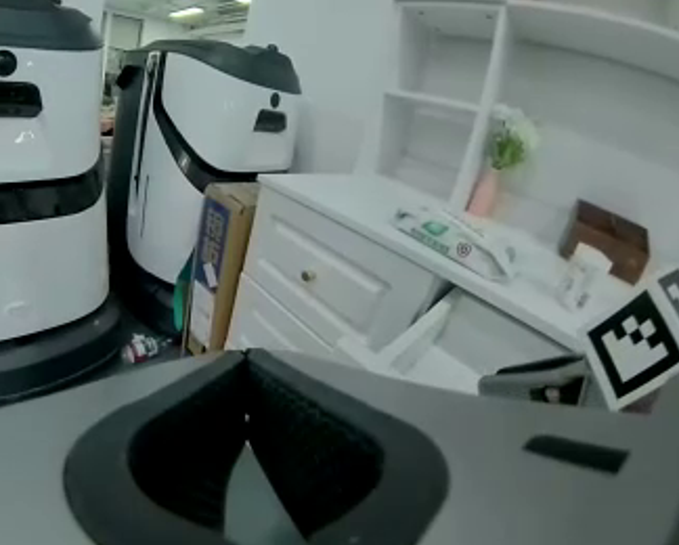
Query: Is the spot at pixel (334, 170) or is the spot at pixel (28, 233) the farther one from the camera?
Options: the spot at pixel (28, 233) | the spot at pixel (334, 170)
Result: the spot at pixel (334, 170)
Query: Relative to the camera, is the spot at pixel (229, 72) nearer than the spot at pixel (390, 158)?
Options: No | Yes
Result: Yes
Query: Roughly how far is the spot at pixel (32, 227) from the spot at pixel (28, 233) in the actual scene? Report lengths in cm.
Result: 1.8 centimeters
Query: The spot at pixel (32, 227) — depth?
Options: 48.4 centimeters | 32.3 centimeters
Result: 48.4 centimeters
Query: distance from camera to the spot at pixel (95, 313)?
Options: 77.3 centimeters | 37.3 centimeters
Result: 77.3 centimeters
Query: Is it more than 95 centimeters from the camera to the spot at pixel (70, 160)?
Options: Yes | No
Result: No
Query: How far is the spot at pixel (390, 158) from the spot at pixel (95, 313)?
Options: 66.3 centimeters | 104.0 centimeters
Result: 104.0 centimeters
